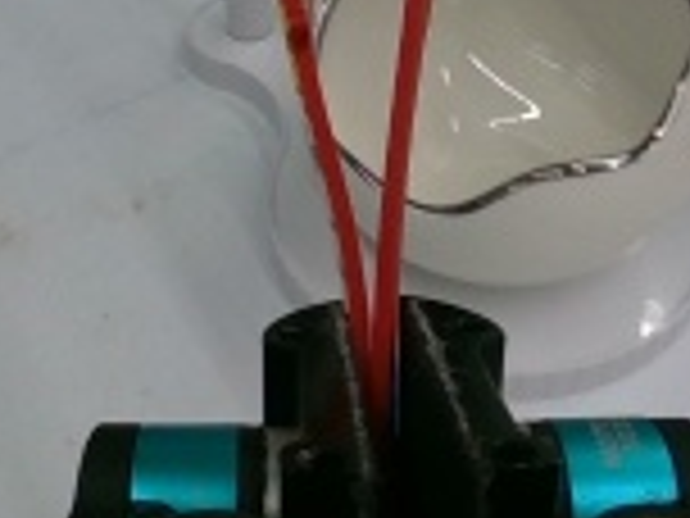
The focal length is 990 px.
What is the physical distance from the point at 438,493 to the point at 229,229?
0.306 metres

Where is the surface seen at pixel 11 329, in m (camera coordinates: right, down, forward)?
(-0.122, 0.026, 0.354)

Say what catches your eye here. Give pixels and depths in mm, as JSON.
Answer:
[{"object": "bowl", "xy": [528, 88], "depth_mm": 382}]

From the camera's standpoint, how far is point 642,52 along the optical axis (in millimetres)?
338

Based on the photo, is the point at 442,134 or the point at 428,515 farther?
the point at 442,134

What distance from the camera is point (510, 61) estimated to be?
37.9 centimetres

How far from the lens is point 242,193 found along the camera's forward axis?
39.9 centimetres

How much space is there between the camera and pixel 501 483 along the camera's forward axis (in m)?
0.077

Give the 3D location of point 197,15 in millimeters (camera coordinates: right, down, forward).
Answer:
(-68, -110, 460)

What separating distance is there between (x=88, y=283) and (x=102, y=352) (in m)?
0.034

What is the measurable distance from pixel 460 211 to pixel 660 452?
0.211 meters

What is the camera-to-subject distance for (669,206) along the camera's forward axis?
12.17 inches

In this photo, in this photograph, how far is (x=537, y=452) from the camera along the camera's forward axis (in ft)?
0.260

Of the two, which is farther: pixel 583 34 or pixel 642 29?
pixel 583 34

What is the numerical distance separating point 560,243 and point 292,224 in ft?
0.355

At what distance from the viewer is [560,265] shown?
314 millimetres

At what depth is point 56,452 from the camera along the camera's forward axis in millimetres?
319
